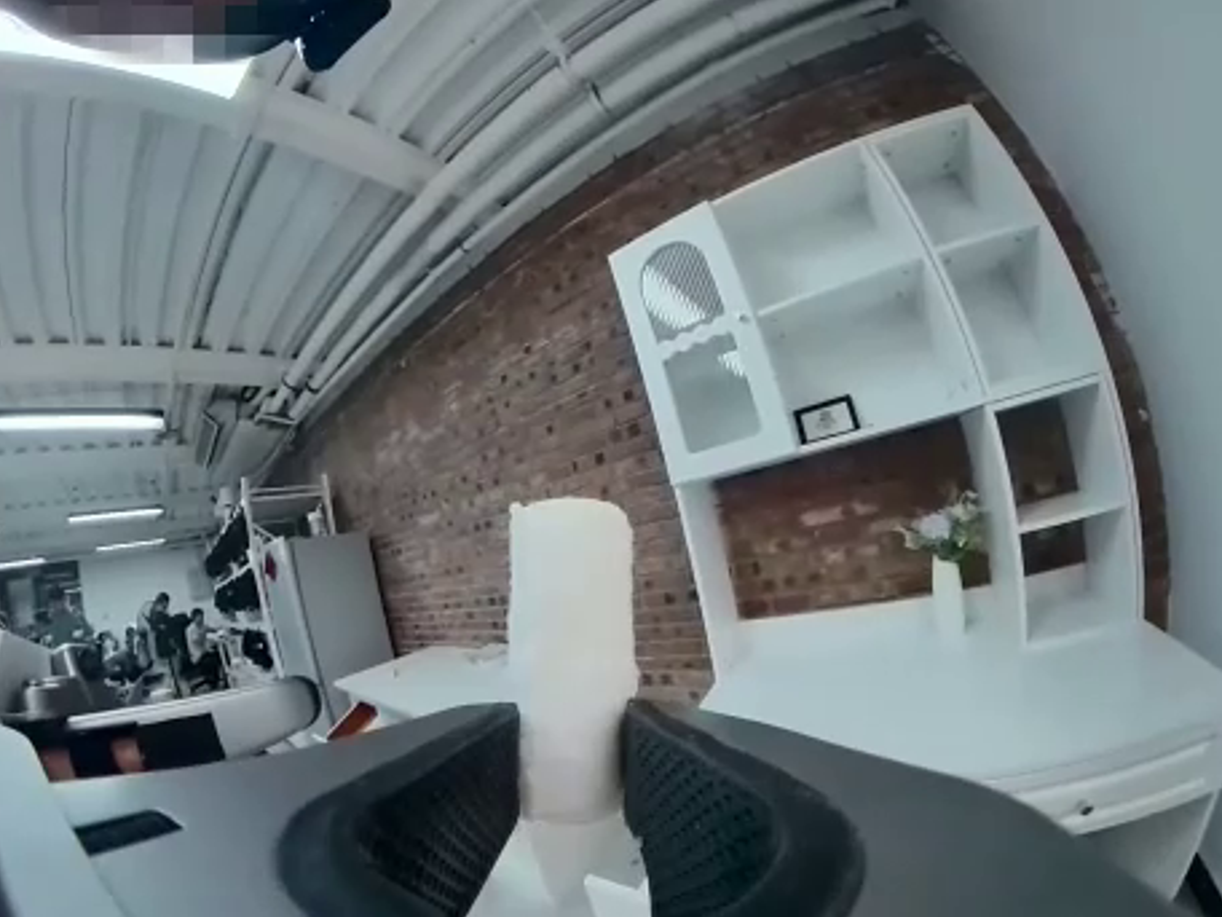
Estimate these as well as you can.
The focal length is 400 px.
Q: open gripper how much for the small white cylinder seen at <572, 628> in mm?
A: 32
Q: How far off is the small white cylinder seen at <572, 628> from whoever took this picture in mm?
A: 98
